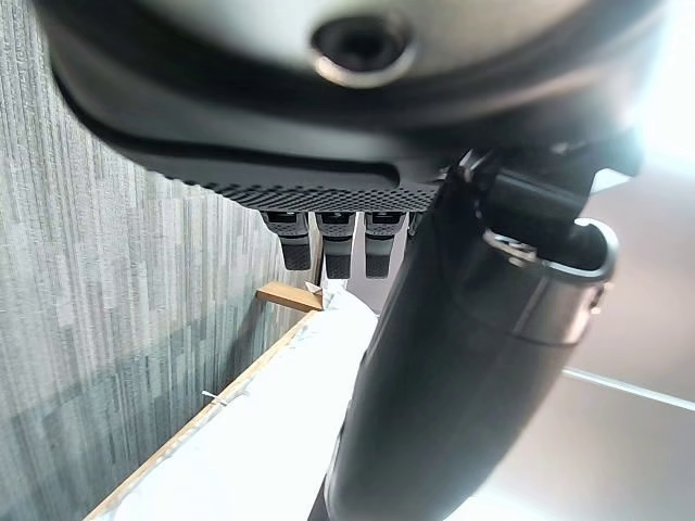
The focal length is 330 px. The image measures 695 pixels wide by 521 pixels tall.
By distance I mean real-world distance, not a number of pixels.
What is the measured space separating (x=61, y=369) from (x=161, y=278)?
0.902 ft

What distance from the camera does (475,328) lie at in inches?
1.96

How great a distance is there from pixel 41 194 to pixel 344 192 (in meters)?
0.752

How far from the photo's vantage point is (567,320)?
49 mm

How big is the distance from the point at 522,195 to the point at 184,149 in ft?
0.197

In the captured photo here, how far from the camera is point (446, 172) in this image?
0.202ft

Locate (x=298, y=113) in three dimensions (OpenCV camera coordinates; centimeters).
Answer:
(-1.0, -2.4, 4.9)

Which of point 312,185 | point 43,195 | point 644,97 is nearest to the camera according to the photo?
point 644,97

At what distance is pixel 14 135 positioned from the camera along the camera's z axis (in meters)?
0.511

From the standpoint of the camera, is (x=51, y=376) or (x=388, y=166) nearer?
(x=388, y=166)

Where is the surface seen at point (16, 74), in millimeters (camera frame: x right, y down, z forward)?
(-526, -302, 483)

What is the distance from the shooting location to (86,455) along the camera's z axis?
817 mm

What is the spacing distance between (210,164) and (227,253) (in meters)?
1.067

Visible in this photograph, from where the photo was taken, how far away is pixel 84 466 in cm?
81.9

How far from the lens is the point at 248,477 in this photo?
0.678 m

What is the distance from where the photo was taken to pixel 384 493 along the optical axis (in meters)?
0.065

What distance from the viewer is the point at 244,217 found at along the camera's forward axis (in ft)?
3.495

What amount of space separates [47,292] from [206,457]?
0.447 metres

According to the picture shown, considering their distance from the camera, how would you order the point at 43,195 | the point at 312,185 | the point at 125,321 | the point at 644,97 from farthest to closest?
the point at 125,321 → the point at 43,195 → the point at 312,185 → the point at 644,97

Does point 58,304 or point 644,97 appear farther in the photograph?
point 58,304

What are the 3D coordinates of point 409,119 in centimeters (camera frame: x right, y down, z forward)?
(0.7, -2.3, 5.0)

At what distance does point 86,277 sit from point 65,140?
0.886 ft

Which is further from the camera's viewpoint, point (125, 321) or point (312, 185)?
point (125, 321)
